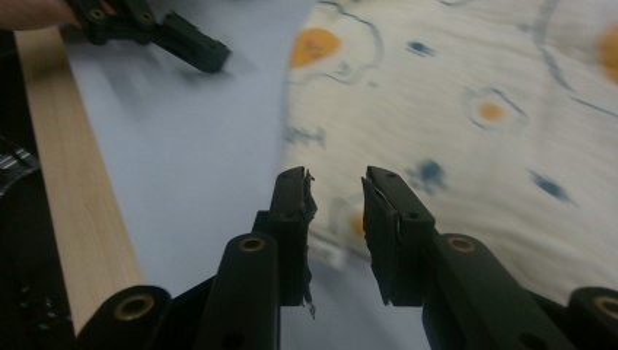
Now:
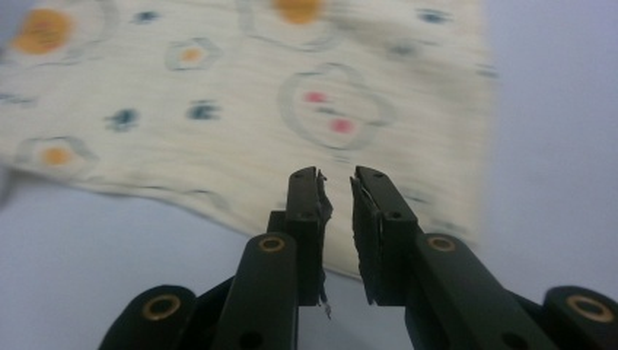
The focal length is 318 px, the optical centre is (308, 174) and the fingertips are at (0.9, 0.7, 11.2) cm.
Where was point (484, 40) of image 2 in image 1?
out of view
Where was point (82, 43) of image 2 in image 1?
[358, 65]
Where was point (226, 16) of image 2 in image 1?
[525, 64]
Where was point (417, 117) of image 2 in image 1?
out of view
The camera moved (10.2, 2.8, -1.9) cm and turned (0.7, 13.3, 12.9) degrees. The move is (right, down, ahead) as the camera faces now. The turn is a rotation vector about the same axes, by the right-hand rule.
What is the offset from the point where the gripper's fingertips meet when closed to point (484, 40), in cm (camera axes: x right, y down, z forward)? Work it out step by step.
Match in image 1: out of view, so can't triangulate
Depth: about 18.9 cm
Right of the camera: about 10.6 cm
Down from the camera: about -8.1 cm
Offset = (right, down, depth) - fingertips = (10.6, -8.1, 18.9) - (0.9, 0.7, 11.2) = (9.7, -8.8, 7.7) cm
Would the fingertips close on that exact spot? no
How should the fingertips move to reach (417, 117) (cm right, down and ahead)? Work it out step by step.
Match in image 1: out of view, so can't triangulate
Depth: about 16.9 cm
Right of the camera = (x - centre x) * depth / focal length = (417 - 308) * 16.9 / 318 = 5.8 cm
Down from the camera = (y - centre y) * depth / focal length = (117 - 174) * 16.9 / 318 = -3.0 cm
Offset = (right, down, depth) - fingertips = (5.8, -3.0, 16.9) - (0.9, 0.7, 11.2) = (4.9, -3.7, 5.7) cm
Would the fingertips close on that exact spot? no
